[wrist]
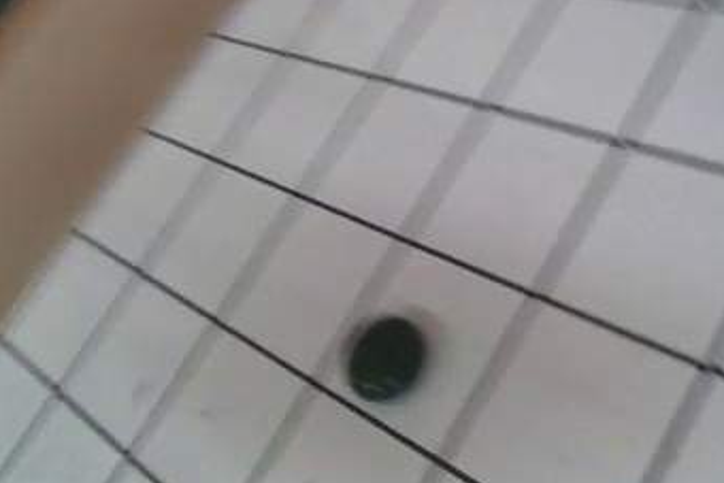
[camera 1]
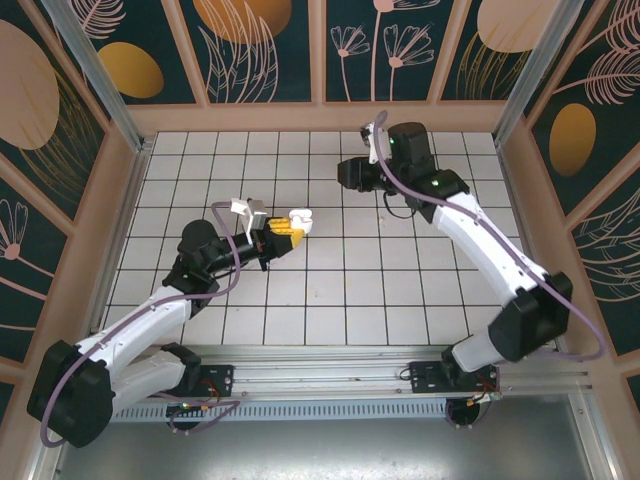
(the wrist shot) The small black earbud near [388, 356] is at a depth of 45 cm.
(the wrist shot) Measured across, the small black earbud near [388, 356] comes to 5 cm.
